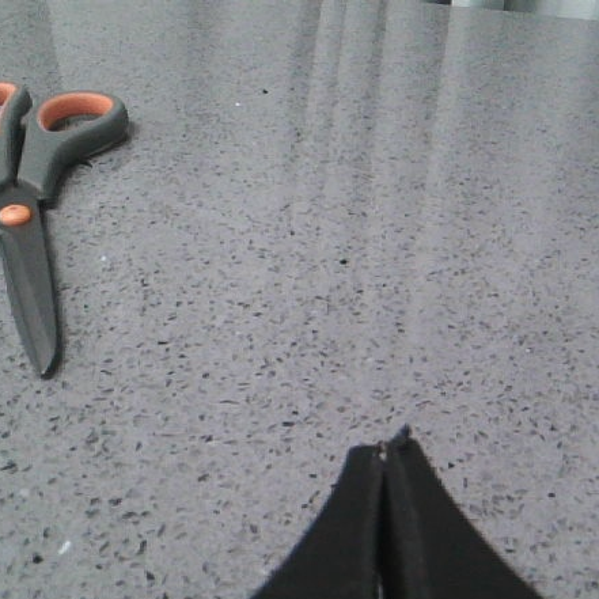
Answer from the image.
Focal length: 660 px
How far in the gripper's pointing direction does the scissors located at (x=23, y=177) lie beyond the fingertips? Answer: I'd say 6.2 inches.
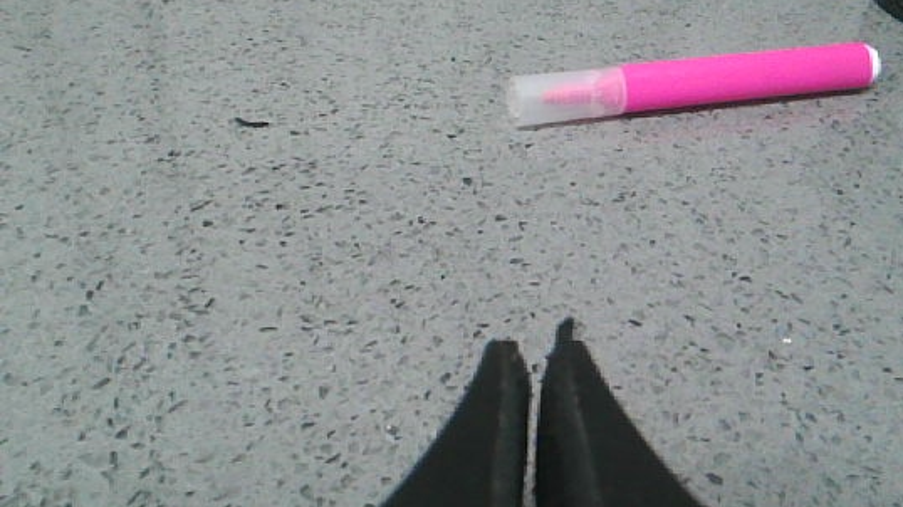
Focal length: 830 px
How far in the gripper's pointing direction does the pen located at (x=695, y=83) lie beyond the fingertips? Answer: I'd say 6.1 inches.
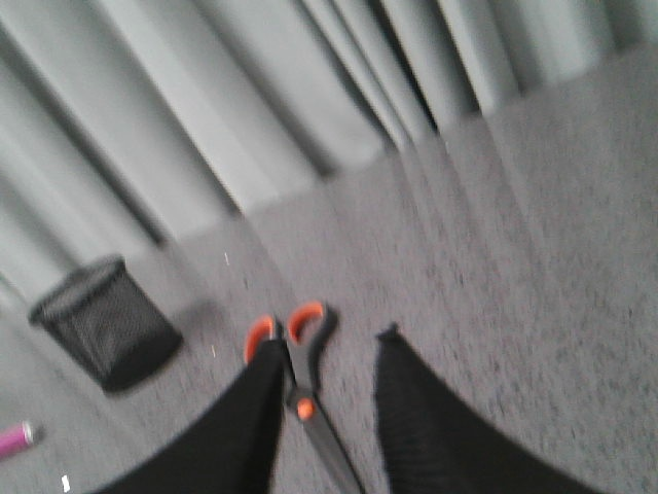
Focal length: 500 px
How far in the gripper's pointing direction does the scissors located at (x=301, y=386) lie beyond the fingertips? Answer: I'd say 7.0 inches.
